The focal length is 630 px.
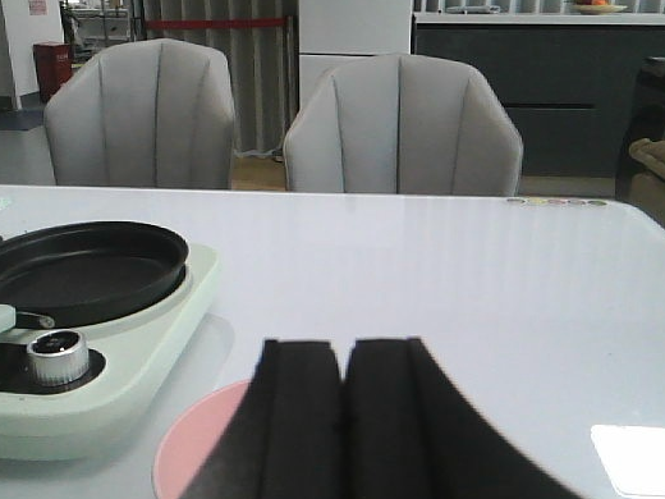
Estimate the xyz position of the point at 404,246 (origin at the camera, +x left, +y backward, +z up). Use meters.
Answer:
(-0.086, -0.747, 0.004)

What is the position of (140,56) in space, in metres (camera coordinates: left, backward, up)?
(0.505, -1.633, 0.505)

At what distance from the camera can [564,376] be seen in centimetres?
50.2

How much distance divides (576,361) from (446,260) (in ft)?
0.713

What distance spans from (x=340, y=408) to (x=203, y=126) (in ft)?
5.122

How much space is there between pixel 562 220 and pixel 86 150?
125.9cm

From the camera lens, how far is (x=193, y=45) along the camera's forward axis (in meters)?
1.631

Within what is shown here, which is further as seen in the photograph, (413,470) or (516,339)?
(516,339)

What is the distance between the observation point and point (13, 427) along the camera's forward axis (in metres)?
0.355

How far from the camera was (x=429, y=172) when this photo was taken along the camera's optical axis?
136.0 centimetres

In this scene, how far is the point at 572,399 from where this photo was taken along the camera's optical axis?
47.4 cm

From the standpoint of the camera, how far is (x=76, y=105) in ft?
5.232

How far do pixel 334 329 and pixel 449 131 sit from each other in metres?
0.871

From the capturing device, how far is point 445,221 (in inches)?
32.60

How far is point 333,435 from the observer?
8.7cm

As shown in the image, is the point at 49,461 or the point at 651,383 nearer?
the point at 49,461

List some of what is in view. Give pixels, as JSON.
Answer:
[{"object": "pink bowl", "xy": [202, 448]}]

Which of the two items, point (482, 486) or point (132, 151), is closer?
point (482, 486)
